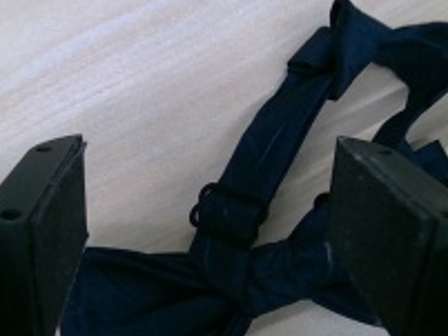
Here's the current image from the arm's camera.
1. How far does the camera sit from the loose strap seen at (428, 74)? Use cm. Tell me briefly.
14.0 centimetres or so.
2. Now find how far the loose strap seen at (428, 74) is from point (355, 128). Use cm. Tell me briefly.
Close to 2.4 centimetres.
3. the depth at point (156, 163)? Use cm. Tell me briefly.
Around 14.4 centimetres.
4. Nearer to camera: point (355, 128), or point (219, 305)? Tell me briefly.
Closer: point (219, 305)
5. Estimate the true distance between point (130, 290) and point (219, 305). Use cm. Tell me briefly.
Roughly 2.5 centimetres.
